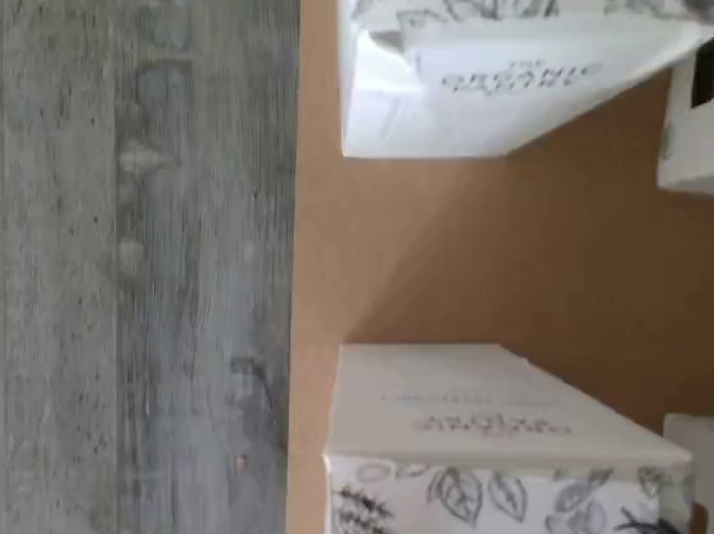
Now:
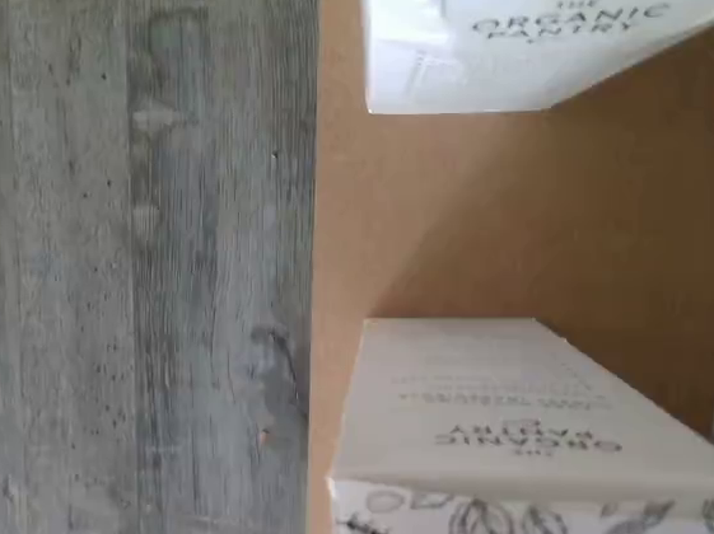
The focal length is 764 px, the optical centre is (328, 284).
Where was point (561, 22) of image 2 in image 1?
[514, 78]
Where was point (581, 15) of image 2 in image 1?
[529, 73]
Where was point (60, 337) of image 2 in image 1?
[44, 367]
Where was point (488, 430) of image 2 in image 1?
[458, 419]
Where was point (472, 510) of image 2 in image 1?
[447, 477]
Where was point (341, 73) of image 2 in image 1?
[319, 119]
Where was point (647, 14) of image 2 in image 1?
[584, 72]
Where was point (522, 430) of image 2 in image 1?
[487, 419]
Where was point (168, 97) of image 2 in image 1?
[154, 140]
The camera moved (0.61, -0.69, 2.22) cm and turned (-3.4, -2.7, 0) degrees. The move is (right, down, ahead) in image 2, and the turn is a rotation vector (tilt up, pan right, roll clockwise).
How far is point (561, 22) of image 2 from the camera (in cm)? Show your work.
Match in image 1: (514, 78)
Lens distortion: small
Without the rotation = (514, 78) rotated by (3.4, 2.7, 0) degrees = (556, 25)
Shift in x = 556 − 561 = -5 px, too small to triangulate
Depth by eye ≈ 12.5 cm
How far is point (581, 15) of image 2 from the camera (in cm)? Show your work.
Match in image 1: (529, 73)
Lens distortion: small
Without the rotation = (529, 73) rotated by (3.4, 2.7, 0) degrees = (572, 20)
Shift in x = 572 − 581 = -9 px, too small to triangulate
Depth by eye ≈ 12.2 cm
